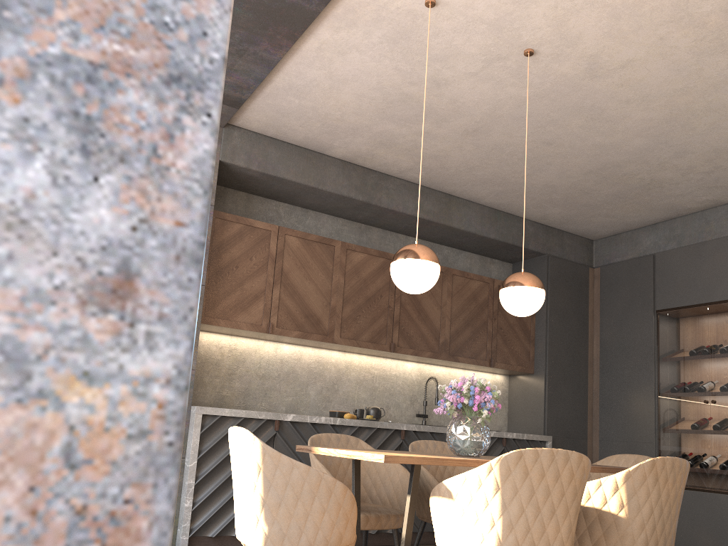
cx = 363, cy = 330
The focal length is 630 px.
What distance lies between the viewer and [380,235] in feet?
19.3

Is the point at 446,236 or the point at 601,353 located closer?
the point at 446,236

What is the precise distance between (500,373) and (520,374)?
190mm

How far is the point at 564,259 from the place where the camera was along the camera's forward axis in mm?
6424

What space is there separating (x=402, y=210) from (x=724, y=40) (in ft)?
8.71

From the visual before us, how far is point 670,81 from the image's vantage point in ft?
12.4

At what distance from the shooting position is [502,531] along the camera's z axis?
6.96ft

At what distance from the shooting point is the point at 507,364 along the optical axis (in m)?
6.05

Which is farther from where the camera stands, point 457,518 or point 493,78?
point 493,78

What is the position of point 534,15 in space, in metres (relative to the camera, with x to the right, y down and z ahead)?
(0.89, -1.65, 3.28)

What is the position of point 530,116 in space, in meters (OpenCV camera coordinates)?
(1.14, -1.46, 4.28)

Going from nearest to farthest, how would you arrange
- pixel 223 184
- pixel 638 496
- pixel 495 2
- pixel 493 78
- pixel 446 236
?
1. pixel 638 496
2. pixel 495 2
3. pixel 493 78
4. pixel 223 184
5. pixel 446 236

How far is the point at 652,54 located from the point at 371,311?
9.03 ft

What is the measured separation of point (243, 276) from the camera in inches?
187

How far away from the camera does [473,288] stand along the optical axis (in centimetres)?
594

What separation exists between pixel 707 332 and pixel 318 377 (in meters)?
3.42

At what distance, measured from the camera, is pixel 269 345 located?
17.0 feet

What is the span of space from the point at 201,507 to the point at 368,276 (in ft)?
7.53

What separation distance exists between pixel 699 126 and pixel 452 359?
264 cm

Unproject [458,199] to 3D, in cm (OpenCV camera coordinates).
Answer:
(87, -121, 577)

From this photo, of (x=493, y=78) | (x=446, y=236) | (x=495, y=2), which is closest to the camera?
(x=495, y=2)

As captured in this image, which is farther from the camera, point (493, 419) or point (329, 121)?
point (493, 419)

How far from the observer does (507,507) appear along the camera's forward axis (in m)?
2.12
